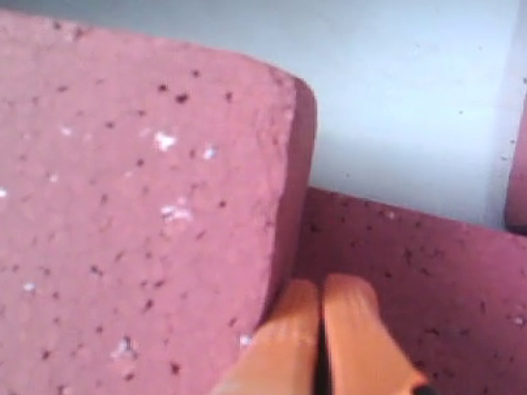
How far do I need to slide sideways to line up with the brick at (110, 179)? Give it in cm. Roughly 3.4cm left for the brick at (110, 179).
